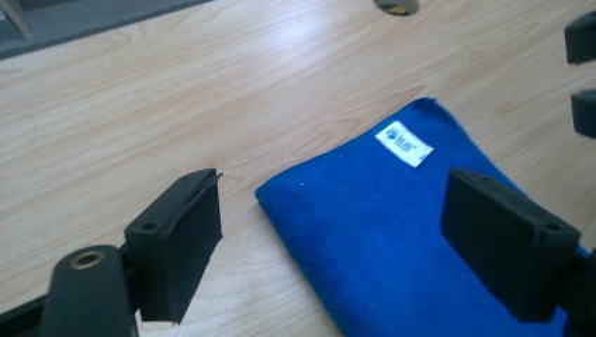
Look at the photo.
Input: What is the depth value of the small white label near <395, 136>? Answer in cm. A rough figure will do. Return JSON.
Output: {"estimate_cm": 22}
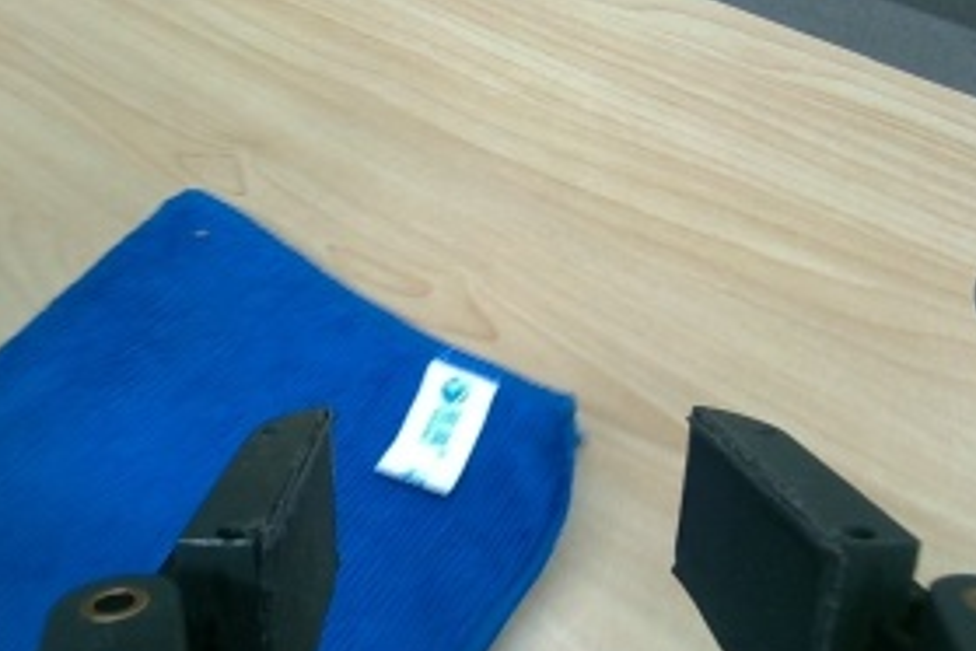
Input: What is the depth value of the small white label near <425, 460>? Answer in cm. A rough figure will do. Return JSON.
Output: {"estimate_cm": 19}
